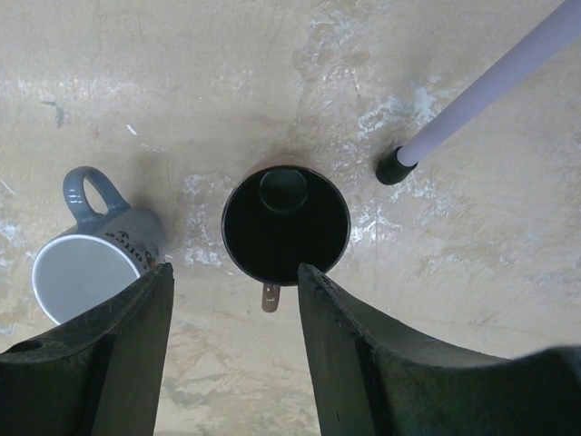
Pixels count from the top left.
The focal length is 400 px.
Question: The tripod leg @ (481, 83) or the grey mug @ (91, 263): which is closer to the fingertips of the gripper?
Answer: grey mug

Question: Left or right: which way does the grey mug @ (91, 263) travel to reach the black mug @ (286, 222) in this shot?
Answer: right

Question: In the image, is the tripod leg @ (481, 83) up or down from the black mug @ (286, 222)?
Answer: up

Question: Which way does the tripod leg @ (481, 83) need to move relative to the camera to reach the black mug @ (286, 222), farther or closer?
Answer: farther

